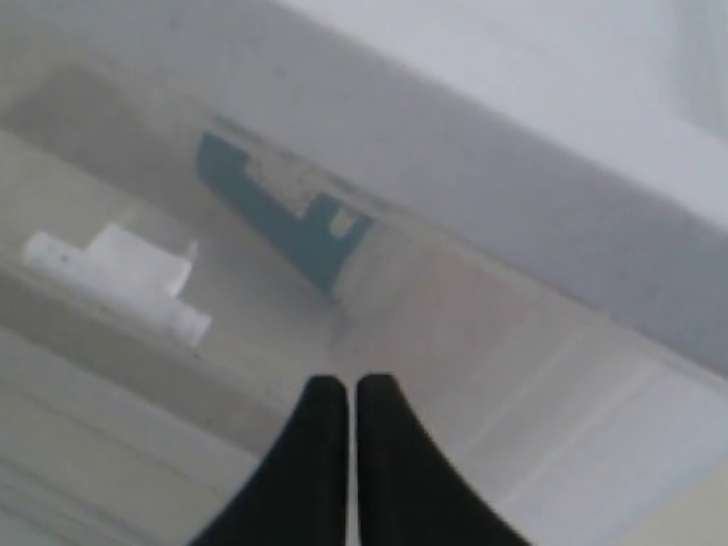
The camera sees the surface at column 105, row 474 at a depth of 6.8 in.
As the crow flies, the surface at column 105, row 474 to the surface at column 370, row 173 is 4.6 in.
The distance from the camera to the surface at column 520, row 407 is 4.9 in.
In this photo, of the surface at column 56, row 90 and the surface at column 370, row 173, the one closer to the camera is the surface at column 370, row 173.
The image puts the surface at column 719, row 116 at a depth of 4.0 in.
